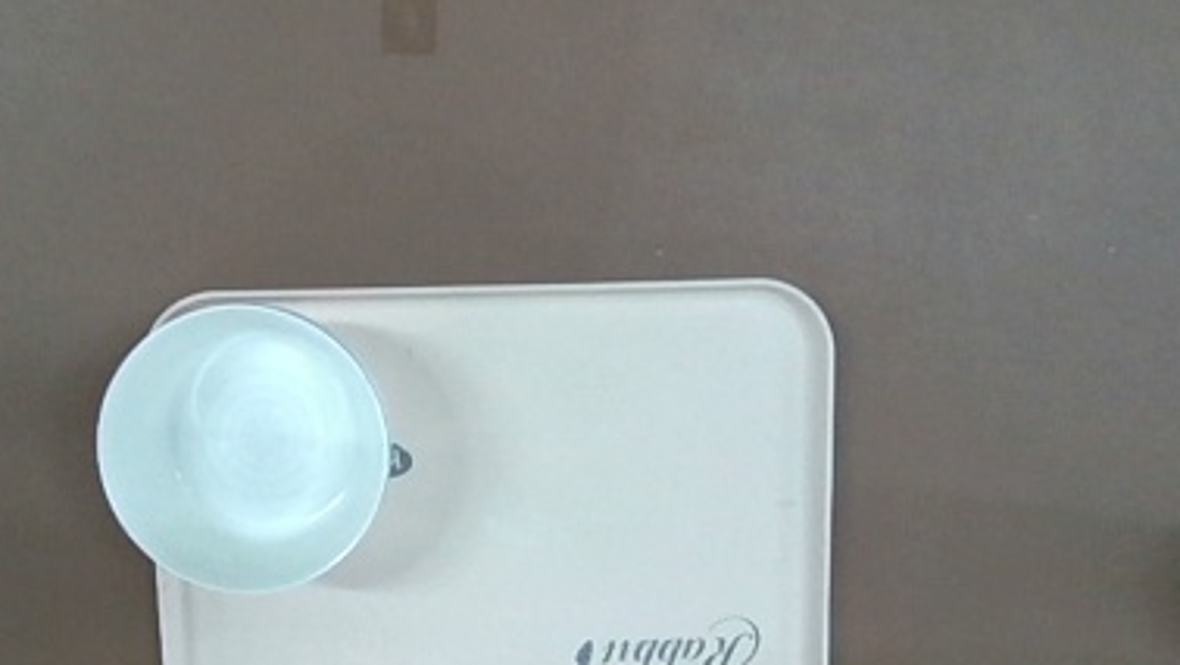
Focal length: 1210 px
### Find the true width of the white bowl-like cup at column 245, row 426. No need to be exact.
0.12 m.

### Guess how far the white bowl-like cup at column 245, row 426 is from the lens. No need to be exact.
0.53 m.

